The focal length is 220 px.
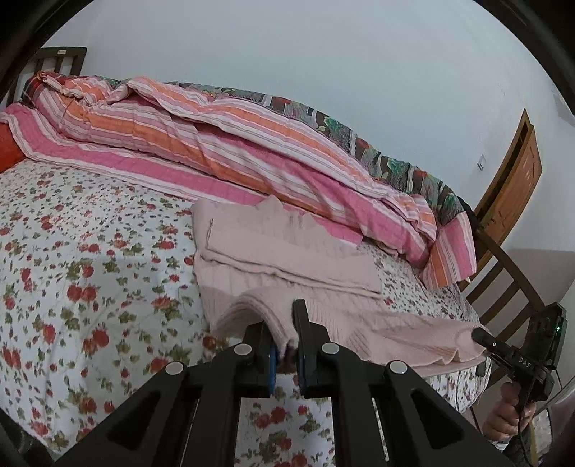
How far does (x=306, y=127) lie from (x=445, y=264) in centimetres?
61.6

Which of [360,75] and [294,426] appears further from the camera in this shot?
[360,75]

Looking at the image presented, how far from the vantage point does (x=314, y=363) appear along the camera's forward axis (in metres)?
0.07

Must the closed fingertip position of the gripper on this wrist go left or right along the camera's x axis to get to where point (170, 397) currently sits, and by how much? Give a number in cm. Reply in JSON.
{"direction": "left", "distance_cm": 3.4}

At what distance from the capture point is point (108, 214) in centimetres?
27.1

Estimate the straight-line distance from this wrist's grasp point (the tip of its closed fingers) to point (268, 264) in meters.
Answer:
0.21

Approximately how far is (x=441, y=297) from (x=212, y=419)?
838 millimetres

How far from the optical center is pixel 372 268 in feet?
1.61

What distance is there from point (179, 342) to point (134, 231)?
7.44 inches

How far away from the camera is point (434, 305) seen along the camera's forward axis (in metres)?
0.57

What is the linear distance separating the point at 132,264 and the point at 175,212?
0.16 meters

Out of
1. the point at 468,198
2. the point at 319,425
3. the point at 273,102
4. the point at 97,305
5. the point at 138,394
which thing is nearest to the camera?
the point at 138,394

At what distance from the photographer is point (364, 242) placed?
67.8 cm

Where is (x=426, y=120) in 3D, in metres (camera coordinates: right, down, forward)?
(0.645, -0.589, 0.723)

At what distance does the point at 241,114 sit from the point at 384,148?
594 mm

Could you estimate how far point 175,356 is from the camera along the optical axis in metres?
0.18

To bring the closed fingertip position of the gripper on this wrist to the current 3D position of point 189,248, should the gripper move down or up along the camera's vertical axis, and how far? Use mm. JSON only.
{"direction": "up", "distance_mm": 36}

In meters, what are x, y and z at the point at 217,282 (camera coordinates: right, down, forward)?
(-0.089, 0.044, 0.285)

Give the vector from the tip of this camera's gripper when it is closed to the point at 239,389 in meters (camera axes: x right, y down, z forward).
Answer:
(-0.015, 0.013, -0.067)

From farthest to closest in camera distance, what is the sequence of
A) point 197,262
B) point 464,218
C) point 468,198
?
point 468,198
point 464,218
point 197,262

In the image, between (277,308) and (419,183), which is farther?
(419,183)

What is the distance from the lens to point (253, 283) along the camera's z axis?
31.8cm

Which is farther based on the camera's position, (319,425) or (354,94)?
(354,94)

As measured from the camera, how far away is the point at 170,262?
27.2 centimetres

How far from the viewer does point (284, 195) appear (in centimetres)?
53.4

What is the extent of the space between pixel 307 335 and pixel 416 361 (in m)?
0.12

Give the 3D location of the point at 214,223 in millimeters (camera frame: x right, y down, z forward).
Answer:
(-115, -43, 352)
